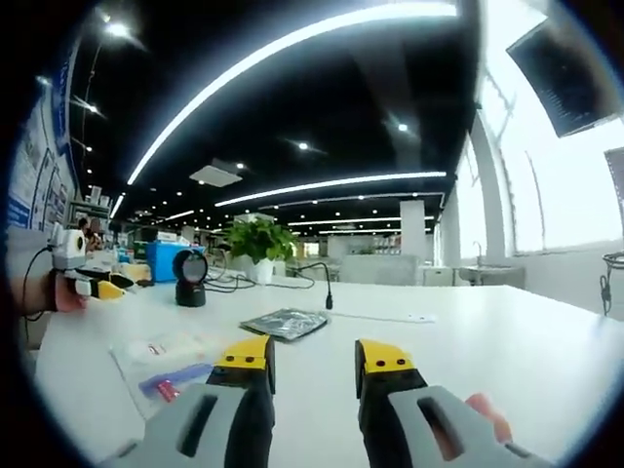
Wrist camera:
Looking at the blue bin at x=161, y=263 and the darker glossy packet at x=285, y=323, the camera sits closer to the darker glossy packet.
Depth-wise, of the black barcode scanner at x=190, y=278 and the potted plant at x=258, y=252, the nearer is the black barcode scanner.
In camera coordinates, the spot at x=257, y=257 has a depth of 91 cm.
In terms of distance to the camera, between the spot at x=357, y=110 and the spot at x=429, y=100 the larger belongs to the spot at x=357, y=110.
Of the two, the spot at x=476, y=109 and the spot at x=466, y=165, the one nearest the camera is the spot at x=476, y=109.
The segment joining the spot at x=429, y=100 and the blue bin at x=161, y=263 has a length of 304 cm.
